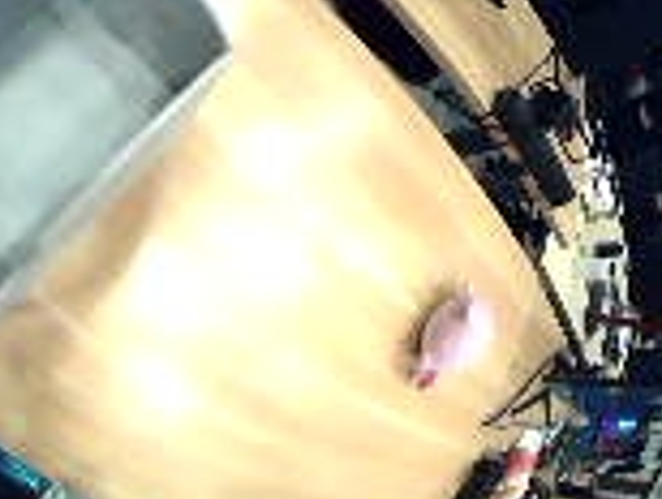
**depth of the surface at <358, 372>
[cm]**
48.5 cm

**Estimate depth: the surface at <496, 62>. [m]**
0.537 m

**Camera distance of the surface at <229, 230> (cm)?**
36.3 cm

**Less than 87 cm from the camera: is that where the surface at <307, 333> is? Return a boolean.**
true

